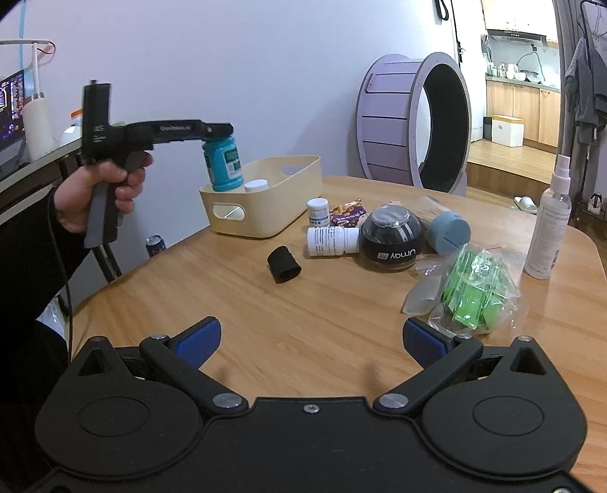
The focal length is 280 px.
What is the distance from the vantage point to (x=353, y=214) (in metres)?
0.379

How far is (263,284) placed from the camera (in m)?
0.298

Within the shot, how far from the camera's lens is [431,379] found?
65 mm

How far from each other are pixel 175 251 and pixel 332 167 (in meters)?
1.037

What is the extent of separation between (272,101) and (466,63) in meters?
2.224

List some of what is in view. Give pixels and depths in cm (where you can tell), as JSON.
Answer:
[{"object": "drink can", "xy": [155, 244], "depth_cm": 77.5}, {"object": "snack packet", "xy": [347, 217]}, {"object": "black dome", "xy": [390, 241], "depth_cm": 27.0}, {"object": "clear spray bottle", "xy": [546, 231]}, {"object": "purple wheel", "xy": [413, 121], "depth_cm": 96.1}, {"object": "white-capped bottle", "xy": [256, 185]}]

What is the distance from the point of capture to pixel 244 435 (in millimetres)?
43

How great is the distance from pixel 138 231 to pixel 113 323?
2.226 ft

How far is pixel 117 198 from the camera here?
25.3 centimetres

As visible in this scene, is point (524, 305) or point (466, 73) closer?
point (524, 305)

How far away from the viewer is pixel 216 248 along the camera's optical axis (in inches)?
14.96

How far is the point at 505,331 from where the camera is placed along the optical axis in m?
0.195

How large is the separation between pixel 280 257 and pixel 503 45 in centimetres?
391.7

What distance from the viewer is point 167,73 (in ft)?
2.230

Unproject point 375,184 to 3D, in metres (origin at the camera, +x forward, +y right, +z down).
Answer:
(0.523, 0.123, -0.130)

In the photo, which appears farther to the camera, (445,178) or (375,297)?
(445,178)

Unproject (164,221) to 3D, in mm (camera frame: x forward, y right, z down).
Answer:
(876, -497, -105)

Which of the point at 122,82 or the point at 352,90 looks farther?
the point at 352,90
